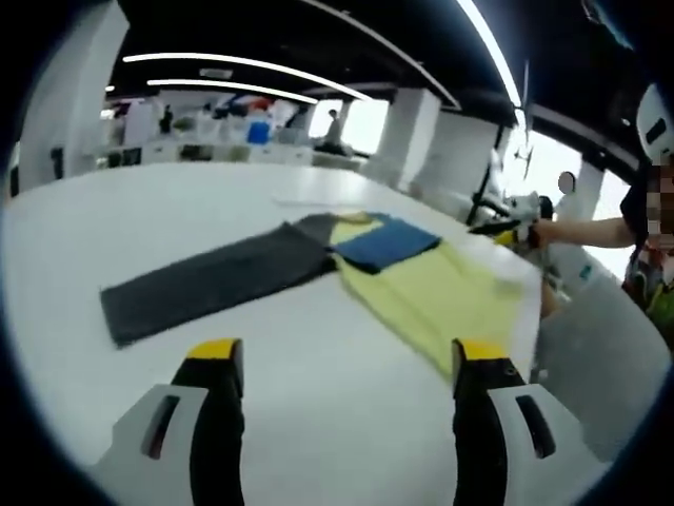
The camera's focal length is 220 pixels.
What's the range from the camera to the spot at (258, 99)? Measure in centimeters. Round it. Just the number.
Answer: 481
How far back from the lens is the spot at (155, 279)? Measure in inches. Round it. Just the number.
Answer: 7
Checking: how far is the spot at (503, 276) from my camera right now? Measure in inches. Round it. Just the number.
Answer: 18
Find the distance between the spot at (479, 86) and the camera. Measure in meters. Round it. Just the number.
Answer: 2.63
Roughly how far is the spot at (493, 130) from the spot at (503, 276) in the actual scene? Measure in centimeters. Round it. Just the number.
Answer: 472
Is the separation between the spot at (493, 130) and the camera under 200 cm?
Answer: No.
